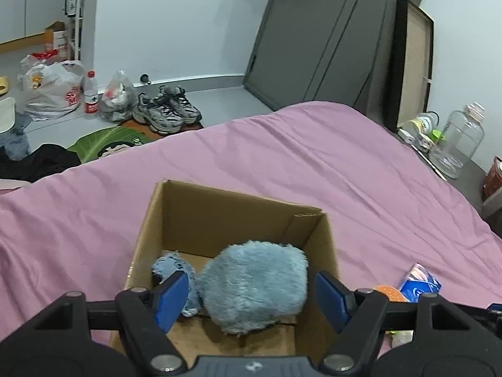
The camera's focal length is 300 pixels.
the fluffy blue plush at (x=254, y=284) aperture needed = 90 mm
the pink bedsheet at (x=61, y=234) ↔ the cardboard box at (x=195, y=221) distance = 152 mm
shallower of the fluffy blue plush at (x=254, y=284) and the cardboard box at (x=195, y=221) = The fluffy blue plush
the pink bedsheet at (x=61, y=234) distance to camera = 266 mm
